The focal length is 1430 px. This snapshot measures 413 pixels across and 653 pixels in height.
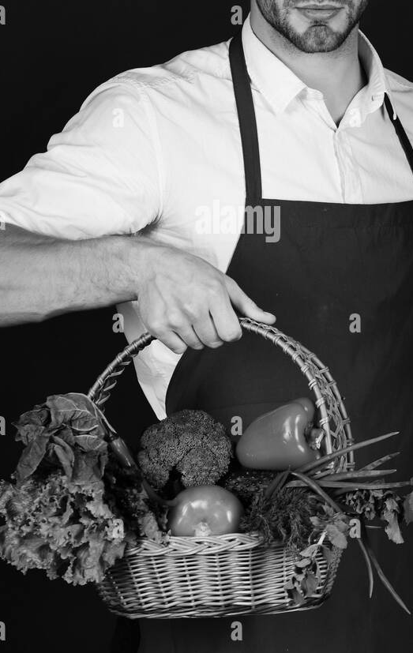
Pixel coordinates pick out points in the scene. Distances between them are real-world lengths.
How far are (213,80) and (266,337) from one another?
597 mm

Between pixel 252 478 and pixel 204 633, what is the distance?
0.35 m

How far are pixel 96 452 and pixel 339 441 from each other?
0.37m

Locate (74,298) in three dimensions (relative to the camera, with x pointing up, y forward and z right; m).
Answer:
(0.04, 1.98, -0.18)

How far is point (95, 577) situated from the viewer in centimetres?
176

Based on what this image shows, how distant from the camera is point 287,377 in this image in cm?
227

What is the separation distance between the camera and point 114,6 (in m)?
3.33

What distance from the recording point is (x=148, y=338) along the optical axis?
200cm

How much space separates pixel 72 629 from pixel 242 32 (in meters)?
1.56

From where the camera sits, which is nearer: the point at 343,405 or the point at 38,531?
the point at 38,531

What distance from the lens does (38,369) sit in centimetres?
336

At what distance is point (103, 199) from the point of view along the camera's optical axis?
222cm

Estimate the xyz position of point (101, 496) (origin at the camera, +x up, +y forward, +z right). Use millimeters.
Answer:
(-206, 1752, -127)

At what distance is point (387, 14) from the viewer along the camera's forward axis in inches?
134

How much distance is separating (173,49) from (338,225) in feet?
3.89

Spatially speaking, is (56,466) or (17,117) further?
(17,117)

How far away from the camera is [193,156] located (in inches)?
91.3

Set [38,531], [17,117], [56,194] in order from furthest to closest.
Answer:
[17,117] → [56,194] → [38,531]

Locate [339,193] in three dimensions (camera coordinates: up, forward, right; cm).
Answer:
(22, 240, 23)

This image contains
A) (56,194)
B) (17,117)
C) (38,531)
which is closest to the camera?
(38,531)

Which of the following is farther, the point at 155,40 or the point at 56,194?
the point at 155,40

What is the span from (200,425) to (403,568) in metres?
0.67

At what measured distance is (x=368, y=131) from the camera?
2.51 m
